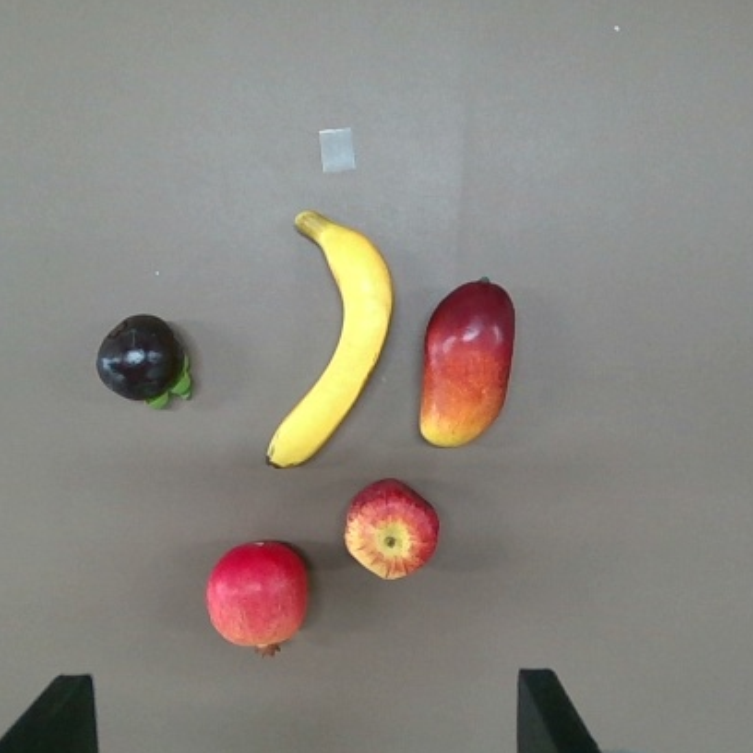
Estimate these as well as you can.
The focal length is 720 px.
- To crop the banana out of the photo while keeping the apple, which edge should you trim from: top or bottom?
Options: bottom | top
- top
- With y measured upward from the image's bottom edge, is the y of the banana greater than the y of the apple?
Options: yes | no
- yes
